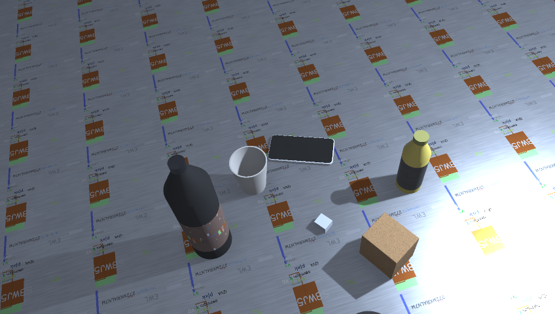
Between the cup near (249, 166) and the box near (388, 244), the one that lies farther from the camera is the cup.
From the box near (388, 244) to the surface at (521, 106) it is 22.3 in.
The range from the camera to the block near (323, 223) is 40.1 in.
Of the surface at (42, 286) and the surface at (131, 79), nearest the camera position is the surface at (42, 286).
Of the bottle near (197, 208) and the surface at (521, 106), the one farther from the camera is the surface at (521, 106).
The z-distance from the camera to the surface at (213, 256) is 39.5 in.
